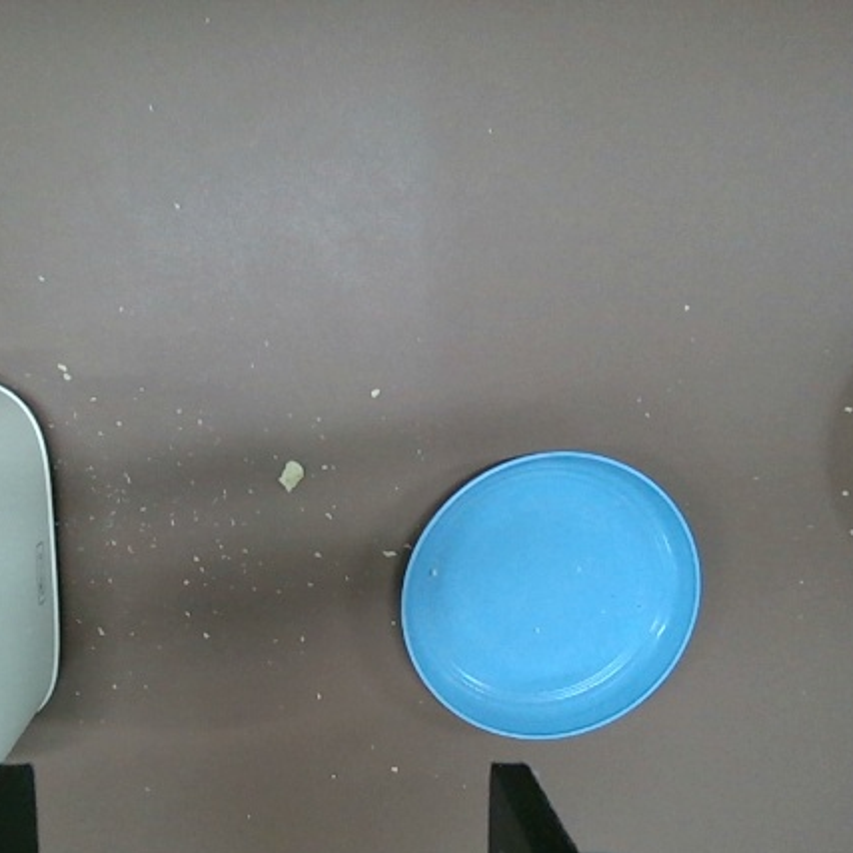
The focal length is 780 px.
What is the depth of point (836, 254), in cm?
48.6
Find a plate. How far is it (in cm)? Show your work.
Pixel: (554, 584)
Edges: (402, 595), (698, 595)
Size in pixels = 698 - 402 = 296 px
Physical size ~ 19.7 cm
Distance from the camera = focal length * physical size / size in pixels = 780 * 19.7 / 296 = 51.9 cm
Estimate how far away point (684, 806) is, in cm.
56.8
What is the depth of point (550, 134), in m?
0.46
